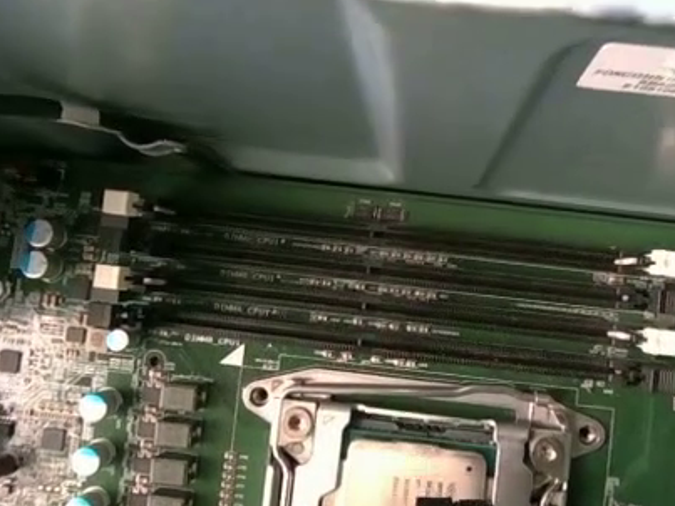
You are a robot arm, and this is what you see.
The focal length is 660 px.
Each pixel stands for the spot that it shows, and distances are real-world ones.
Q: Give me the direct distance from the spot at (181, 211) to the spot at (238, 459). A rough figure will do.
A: The distance from the spot at (181, 211) to the spot at (238, 459) is 7 cm.
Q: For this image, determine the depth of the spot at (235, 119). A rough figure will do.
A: Along the camera's viewing axis, the spot at (235, 119) is 16 cm out.
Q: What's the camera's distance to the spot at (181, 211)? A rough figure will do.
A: The distance from the camera to the spot at (181, 211) is 20 cm.
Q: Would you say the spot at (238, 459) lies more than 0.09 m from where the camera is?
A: yes
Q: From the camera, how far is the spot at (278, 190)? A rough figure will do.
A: From where the picture was taken, the spot at (278, 190) is about 20 cm away.
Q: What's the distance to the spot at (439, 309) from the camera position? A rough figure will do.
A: The depth of the spot at (439, 309) is 19 cm.
